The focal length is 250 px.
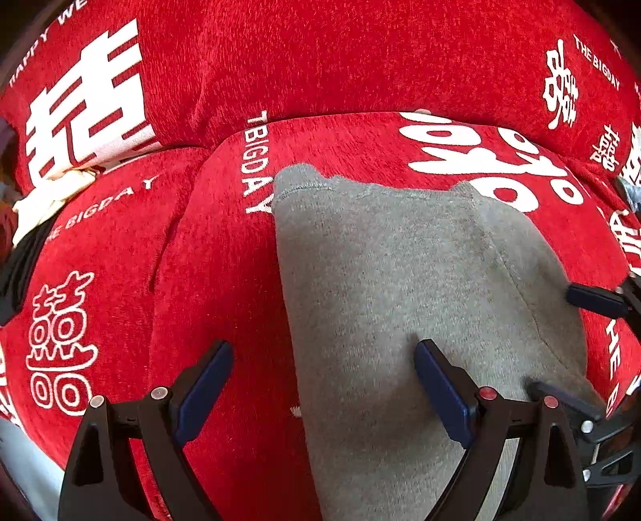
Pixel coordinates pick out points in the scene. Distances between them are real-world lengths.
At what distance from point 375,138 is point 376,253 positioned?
0.705 feet

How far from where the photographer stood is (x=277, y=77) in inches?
9.49

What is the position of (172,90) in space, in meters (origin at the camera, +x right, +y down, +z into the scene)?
(-0.213, -0.260, 0.230)

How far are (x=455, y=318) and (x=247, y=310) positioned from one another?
0.440ft

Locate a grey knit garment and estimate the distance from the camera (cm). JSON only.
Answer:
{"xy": [384, 289], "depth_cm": 12.2}

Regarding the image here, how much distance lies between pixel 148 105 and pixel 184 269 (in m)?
0.278

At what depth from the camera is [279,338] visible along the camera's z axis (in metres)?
0.156

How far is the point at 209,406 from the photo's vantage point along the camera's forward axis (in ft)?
0.264

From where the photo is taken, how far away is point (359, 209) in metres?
0.149

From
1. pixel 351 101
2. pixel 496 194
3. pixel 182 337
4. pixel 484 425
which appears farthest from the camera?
pixel 351 101

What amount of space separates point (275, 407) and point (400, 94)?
1.276 feet

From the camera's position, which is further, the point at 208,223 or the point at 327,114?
the point at 327,114

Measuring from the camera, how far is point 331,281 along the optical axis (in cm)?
12.2

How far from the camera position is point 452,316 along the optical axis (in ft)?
0.379

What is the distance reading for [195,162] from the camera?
317mm

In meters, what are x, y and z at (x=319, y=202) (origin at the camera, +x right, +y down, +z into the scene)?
(-0.001, -0.043, 0.146)

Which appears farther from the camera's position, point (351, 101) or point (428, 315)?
point (351, 101)

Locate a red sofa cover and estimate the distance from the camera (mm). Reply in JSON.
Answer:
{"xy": [224, 256], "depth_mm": 195}

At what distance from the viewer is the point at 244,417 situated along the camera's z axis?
136mm
